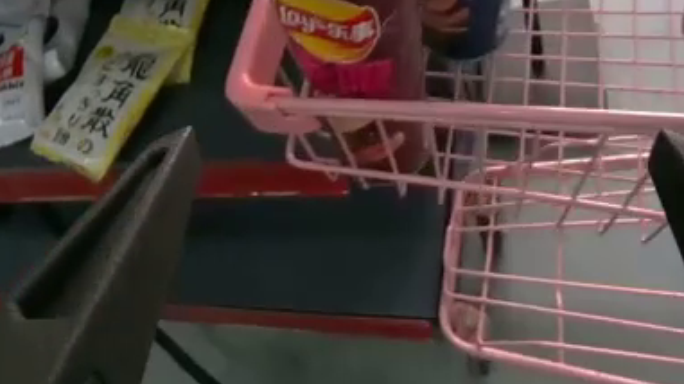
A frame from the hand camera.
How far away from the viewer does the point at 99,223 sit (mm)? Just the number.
95
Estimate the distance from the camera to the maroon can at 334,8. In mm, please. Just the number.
241
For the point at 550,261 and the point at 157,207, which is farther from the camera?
point at 550,261
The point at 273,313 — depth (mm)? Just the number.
938
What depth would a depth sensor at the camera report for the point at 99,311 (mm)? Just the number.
81
